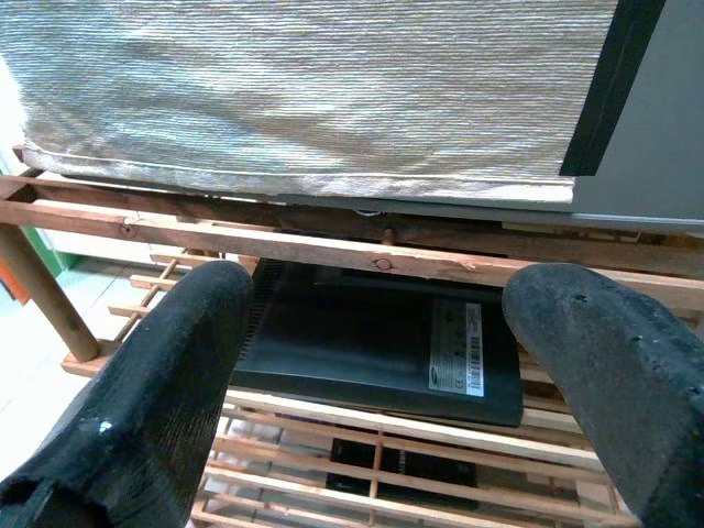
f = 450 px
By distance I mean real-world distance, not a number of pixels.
The distance from the point at <650, 409> to the point at <485, 245> is 0.21m.
The point at <186, 51> sits 0.20m from the camera.
In camera coordinates, the point at <255, 65> has a depth of 0.20m.
In terms of distance to the camera, between the point at <485, 245> and the point at <652, 320> the larger belongs to the point at <485, 245>.
The distance between the lens and the point at <72, 263> is 1.13m.
The difference in camera distance, the point at <322, 175> minus the point at <650, 409>, is 0.17m.
Measured point to point, the point at <255, 65> and the point at <186, 51> are 0.03m apart.
